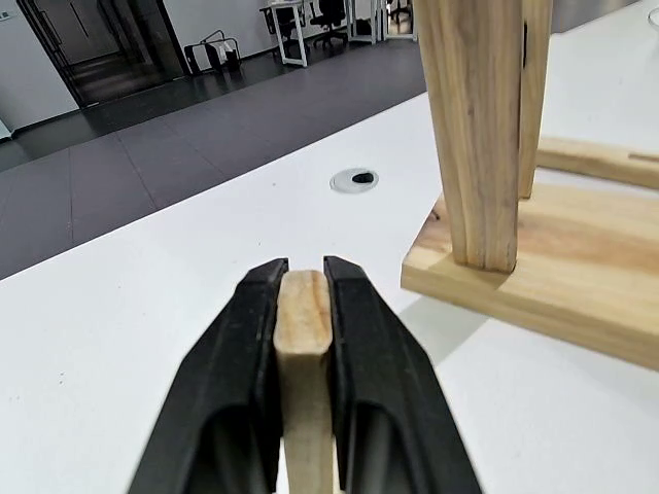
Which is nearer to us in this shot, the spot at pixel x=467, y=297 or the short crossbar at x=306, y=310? The short crossbar at x=306, y=310
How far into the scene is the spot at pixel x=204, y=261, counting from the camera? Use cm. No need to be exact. 34 centimetres
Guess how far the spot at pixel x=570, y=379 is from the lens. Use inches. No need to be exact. 7 inches
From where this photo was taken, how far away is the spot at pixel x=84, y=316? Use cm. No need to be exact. 30 centimetres
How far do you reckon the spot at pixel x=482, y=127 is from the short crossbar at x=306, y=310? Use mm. 126 millimetres
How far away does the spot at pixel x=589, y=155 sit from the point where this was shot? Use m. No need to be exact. 0.32 metres
